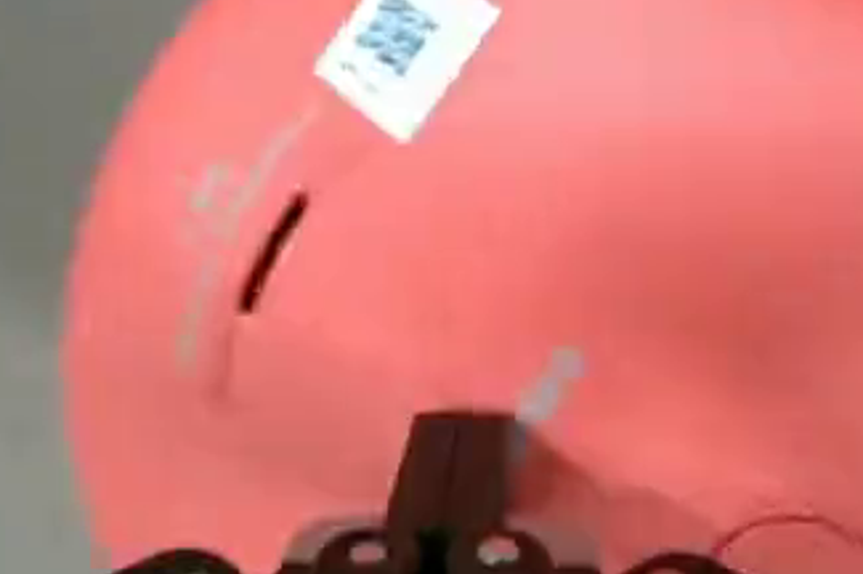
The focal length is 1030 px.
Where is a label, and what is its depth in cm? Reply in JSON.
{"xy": [404, 43], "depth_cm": 16.0}
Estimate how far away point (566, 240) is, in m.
0.157
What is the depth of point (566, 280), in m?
0.158
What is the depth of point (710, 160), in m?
0.152
